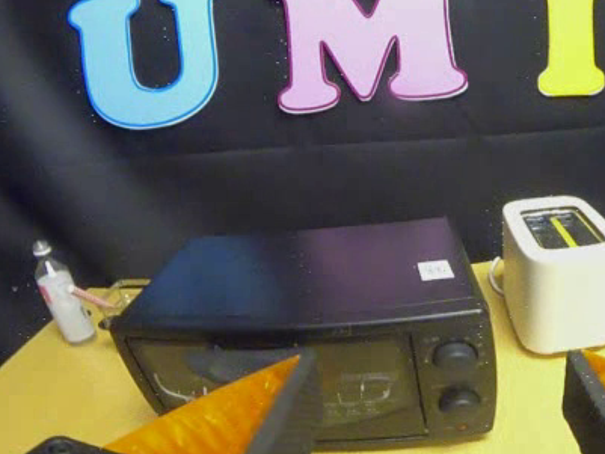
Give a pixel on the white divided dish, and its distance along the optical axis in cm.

White divided dish not found.

How far apart are the small bottle near 62,296 and pixel 67,53 in real space, point to point? A rough figure will do.

53cm.

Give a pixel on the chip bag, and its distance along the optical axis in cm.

Chip bag not visible.

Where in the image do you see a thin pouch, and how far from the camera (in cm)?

No thin pouch in view.

Find the toaster oven. Give the pixel, then the depth in cm.

316,340, 37cm

